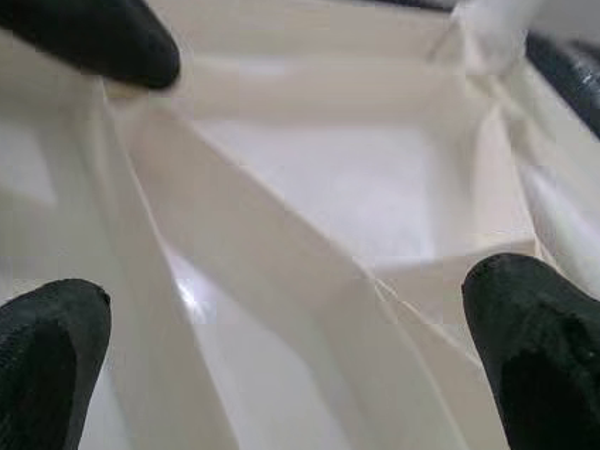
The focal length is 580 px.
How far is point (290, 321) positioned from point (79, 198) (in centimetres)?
7.9

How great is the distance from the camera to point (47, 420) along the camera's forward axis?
0.235ft

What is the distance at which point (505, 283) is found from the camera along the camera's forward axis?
0.301 ft

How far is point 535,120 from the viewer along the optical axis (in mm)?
316

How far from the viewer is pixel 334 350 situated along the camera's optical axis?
0.188 m

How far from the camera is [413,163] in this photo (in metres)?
0.289

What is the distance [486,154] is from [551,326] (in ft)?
0.788

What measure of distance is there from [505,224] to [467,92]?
7.9 cm

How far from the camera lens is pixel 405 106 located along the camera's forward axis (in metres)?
0.305

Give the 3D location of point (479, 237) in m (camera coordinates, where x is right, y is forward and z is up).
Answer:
(0.081, 0.271, -0.006)

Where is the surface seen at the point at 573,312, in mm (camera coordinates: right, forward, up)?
(35, 77, -11)

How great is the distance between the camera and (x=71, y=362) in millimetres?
79

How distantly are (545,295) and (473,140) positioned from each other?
23.9cm

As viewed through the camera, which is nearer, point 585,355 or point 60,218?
point 585,355

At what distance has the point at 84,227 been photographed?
0.172m

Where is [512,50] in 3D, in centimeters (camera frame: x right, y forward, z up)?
(11.1, 31.5, 9.2)

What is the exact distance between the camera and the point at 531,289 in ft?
0.283

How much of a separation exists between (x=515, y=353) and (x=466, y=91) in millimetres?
254
